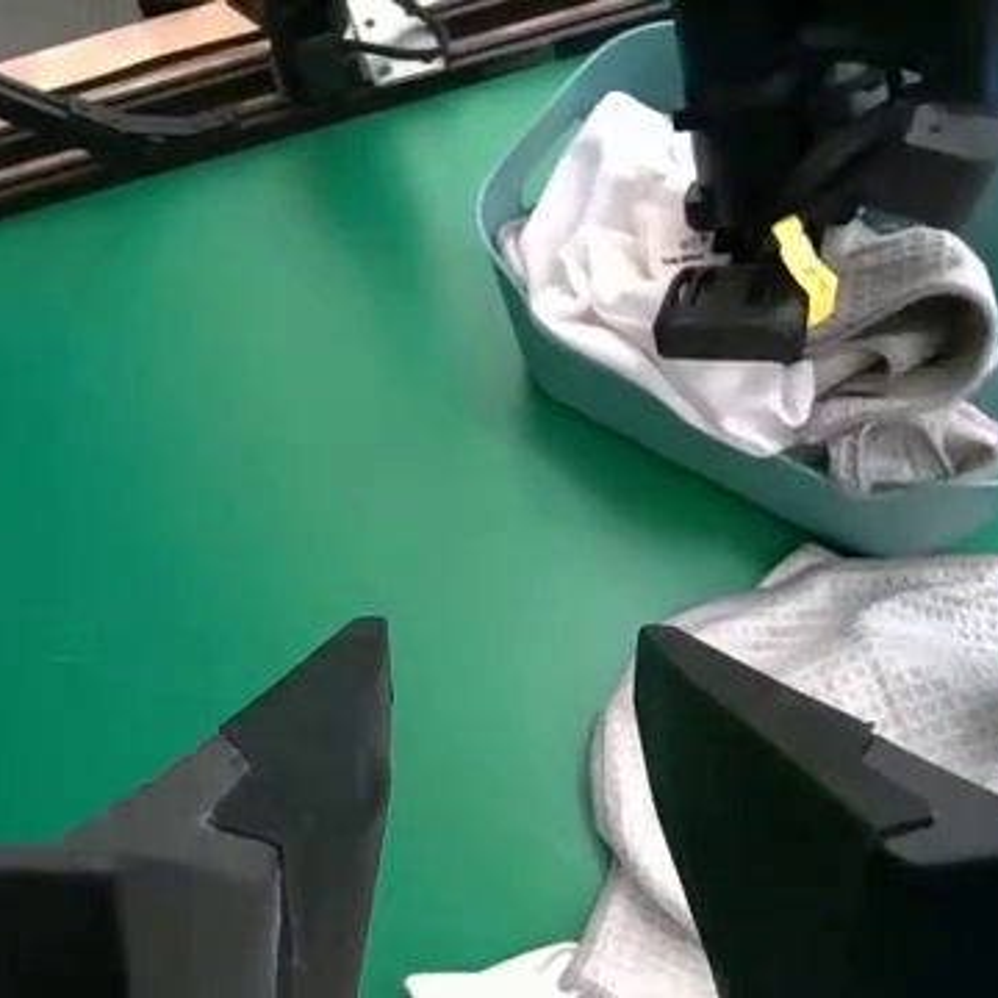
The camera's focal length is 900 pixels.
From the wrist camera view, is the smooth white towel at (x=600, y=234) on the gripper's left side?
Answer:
No
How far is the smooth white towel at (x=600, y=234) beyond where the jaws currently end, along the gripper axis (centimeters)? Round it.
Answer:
Roughly 35 centimeters
